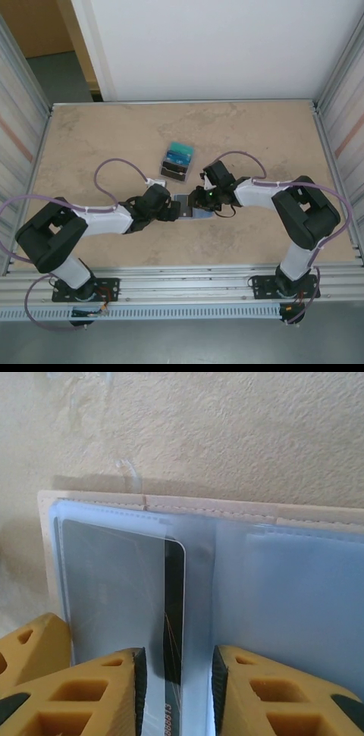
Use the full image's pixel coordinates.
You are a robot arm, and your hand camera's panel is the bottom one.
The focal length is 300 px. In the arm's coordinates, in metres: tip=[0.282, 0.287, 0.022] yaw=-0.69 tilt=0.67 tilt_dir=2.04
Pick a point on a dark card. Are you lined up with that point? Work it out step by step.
Dark card: pixel (175, 599)
Where the gripper would land if lowered vertically: (179, 660)
Offset right in the picture ≈ 0.000 m
Offset up in the picture ≈ 0.021 m
Picture right, in the arm's axes = (cos(yaw), sin(yaw)) = (cos(-0.69), sin(-0.69)) = (0.771, -0.637)
Picture up, in the arm's axes = (-sin(yaw), cos(yaw)) = (0.637, 0.771)
Move = offset right × picture right + offset up × picture up = 0.000 × (0.771, -0.637) + 0.021 × (0.637, 0.771) = (0.013, 0.016) m
New position = tip + move = (0.282, 0.287) + (0.013, 0.016) = (0.295, 0.303) m
Length of the move = √(0.013² + 0.016²) = 0.021 m
Lined up (within 0.02 m)? 0.021 ≥ 0.02, so no
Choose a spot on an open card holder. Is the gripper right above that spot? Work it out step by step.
Open card holder: pixel (316, 599)
Where the gripper would land if lowered vertically: (179, 660)
Offset right in the picture ≈ 0.037 m
Offset up in the picture ≈ 0.028 m
Picture right, in the arm's axes = (cos(yaw), sin(yaw)) = (cos(-0.69), sin(-0.69)) = (0.771, -0.637)
Picture up, in the arm's axes = (-sin(yaw), cos(yaw)) = (0.637, 0.771)
Move = offset right × picture right + offset up × picture up = 0.037 × (0.771, -0.637) + 0.028 × (0.637, 0.771) = (0.046, -0.002) m
New position = tip + move = (0.282, 0.287) + (0.046, -0.002) = (0.328, 0.285) m
Length of the move = √(0.046² + (-0.002)²) = 0.046 m
Lined up (within 0.02 m)? 0.046 ≥ 0.02, so no
